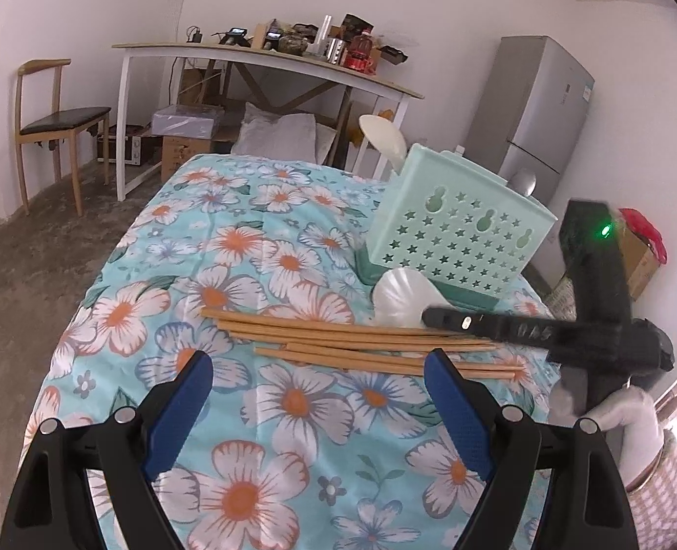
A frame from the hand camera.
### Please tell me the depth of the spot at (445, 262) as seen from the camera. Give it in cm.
Roughly 28.6 centimeters

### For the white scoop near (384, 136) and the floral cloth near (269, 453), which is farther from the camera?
The white scoop

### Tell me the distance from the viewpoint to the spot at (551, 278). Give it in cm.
Roughly 184.2 centimeters

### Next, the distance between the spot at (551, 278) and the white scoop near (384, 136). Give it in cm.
Roughly 223.2 centimeters

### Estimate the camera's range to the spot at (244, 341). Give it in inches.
Roughly 7.2 inches

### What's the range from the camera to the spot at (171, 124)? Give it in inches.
Roughly 40.1 inches

